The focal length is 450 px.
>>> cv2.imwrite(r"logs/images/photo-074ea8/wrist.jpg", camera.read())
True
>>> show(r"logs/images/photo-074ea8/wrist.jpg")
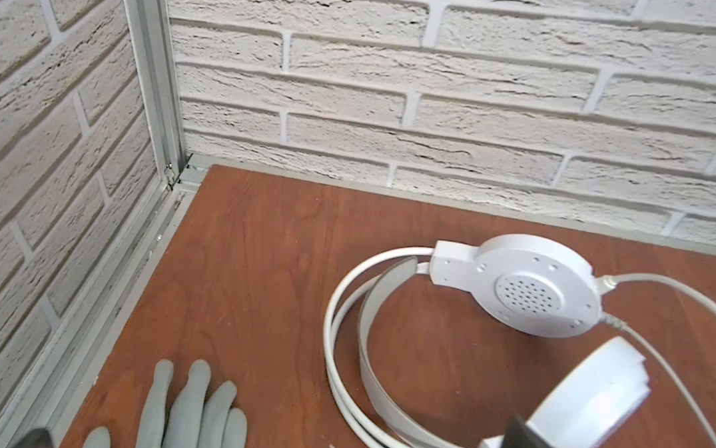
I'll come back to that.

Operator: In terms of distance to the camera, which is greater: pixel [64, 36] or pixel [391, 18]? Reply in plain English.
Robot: Farther: pixel [391, 18]
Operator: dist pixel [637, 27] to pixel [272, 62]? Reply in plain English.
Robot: About 36.3 cm apart.
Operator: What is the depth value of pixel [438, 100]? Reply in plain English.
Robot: Depth: 53.1 cm.
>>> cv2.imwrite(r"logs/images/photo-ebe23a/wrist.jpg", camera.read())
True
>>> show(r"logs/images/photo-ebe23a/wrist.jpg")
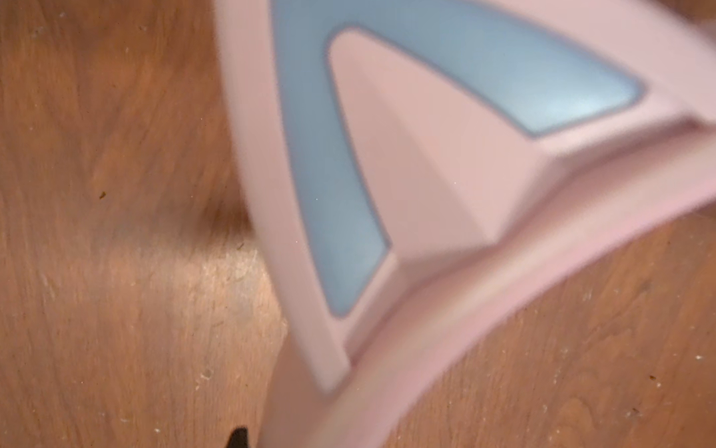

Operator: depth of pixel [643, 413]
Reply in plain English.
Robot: I'd estimate 32.7 cm.
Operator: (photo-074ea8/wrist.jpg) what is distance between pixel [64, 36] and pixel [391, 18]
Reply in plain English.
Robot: It's about 31.9 cm.
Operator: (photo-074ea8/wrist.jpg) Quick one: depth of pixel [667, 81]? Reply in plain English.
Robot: Roughly 49.2 cm from the viewpoint.
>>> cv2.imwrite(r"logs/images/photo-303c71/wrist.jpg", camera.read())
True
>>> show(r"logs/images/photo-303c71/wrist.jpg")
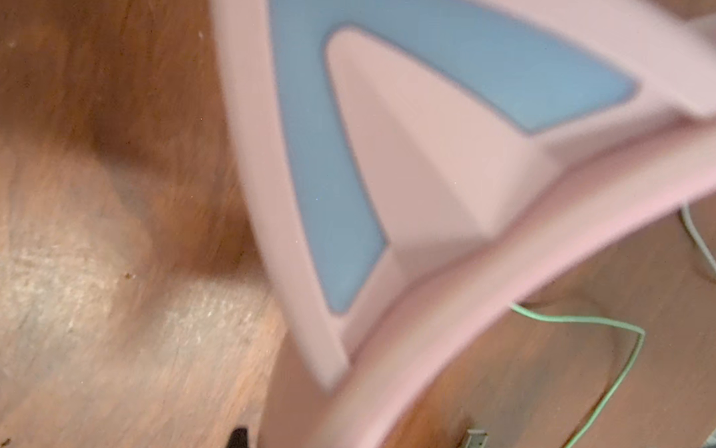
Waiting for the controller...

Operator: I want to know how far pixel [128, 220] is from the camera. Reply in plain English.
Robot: Around 11.4 cm.
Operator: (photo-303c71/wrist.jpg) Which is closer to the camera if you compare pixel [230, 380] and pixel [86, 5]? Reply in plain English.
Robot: Pixel [86, 5] sits closer.
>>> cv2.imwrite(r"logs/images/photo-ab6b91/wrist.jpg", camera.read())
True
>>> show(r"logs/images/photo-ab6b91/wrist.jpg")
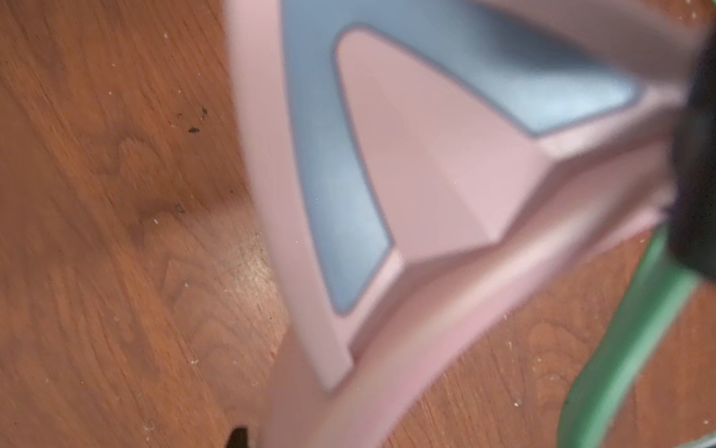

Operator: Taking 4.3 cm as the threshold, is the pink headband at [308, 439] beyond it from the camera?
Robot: yes
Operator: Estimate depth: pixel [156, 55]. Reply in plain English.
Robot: 16.3 cm, roughly.
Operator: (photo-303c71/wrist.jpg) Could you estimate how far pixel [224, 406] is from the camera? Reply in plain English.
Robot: Its depth is about 16.7 cm.
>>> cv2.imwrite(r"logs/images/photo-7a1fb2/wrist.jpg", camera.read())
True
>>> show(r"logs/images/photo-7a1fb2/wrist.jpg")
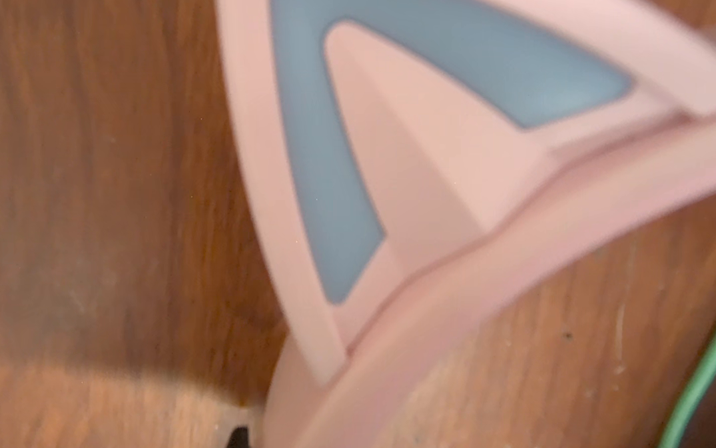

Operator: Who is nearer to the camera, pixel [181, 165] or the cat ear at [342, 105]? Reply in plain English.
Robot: the cat ear at [342, 105]
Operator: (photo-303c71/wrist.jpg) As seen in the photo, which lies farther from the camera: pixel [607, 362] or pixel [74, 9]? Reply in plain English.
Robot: Pixel [607, 362] lies farther out.
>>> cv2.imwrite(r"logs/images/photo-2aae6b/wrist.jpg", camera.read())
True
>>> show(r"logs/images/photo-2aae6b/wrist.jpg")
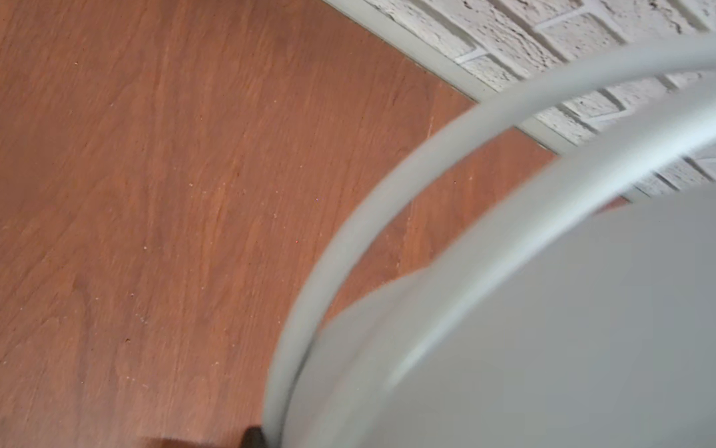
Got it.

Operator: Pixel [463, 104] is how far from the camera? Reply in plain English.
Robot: It's about 46.4 cm away.
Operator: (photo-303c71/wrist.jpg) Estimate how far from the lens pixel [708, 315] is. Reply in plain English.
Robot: About 44.4 cm from the camera.
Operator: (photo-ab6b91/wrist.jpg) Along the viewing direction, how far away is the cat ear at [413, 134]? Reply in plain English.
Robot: 4.7 cm from the camera.
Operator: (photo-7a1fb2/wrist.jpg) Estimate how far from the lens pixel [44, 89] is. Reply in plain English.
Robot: Somewhere near 7.0 cm.
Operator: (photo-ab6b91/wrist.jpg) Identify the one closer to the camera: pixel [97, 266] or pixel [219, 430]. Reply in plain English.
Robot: It looks like pixel [97, 266] is nearer.
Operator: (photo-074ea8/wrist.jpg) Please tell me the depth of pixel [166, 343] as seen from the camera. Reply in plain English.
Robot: The depth is 39.2 cm.
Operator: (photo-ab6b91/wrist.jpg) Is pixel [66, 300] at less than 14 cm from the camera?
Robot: no
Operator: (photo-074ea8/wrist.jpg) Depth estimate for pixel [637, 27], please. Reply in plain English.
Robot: 45.5 cm or so.
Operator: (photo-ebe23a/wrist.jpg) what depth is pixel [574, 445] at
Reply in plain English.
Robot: About 31.9 cm.
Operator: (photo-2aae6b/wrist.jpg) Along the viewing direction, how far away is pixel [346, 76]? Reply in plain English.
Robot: 37.7 cm from the camera.
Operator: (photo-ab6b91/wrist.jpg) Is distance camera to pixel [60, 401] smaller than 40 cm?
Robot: yes
